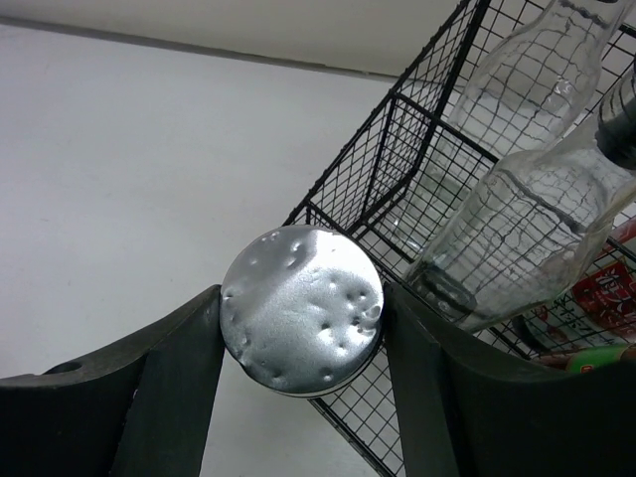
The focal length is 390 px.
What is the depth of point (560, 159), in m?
0.127
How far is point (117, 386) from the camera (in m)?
0.069
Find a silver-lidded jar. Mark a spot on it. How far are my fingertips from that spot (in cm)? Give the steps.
Where the fingertips would meet: at (306, 292), depth: about 14.9 cm
Silver-lidded jar: at (301, 305), depth: about 12.6 cm
Ahead = object depth - fingertip depth = 12.6 - 14.9 = -2.3 cm
Right of the fingertips: about -0.1 cm
Down from the fingertips: about 0.1 cm
Straight-line distance = sqrt(ahead^2 + right^2 + down^2) = sqrt((-2.3)^2 + (-0.1)^2 + 0.1^2) = 2.3 cm
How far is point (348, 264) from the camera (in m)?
0.131
